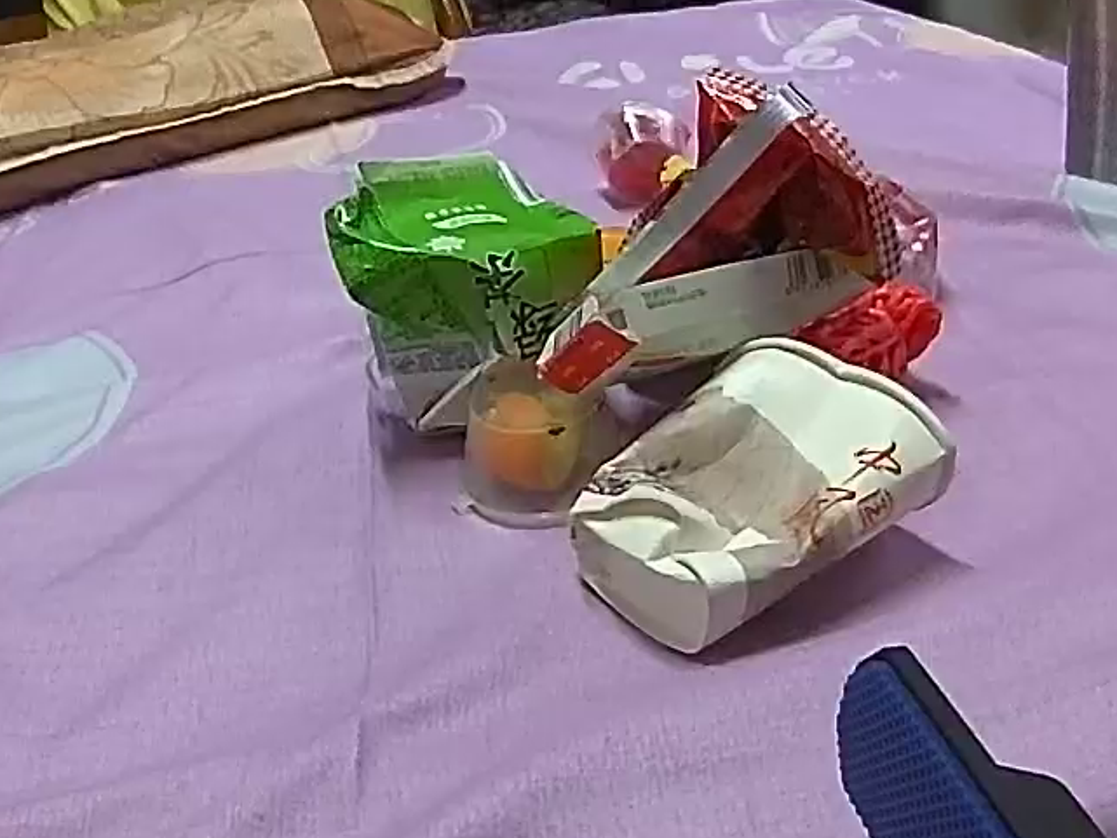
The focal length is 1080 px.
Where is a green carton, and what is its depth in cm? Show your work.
Pixel: (455, 265)
Endpoints: (369, 335), (522, 183)
Size in the image = √((522 - 369)² + (335 - 183)²) = 216 px
Actual size ≈ 7.0 cm
Distance = focal length × actual size / size in the image = 1080 × 7.0 / 216 = 35.0 cm
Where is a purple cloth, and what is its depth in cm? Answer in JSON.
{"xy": [338, 831], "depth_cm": 21.0}
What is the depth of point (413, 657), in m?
0.27
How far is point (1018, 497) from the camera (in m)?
0.28
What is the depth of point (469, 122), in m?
0.76
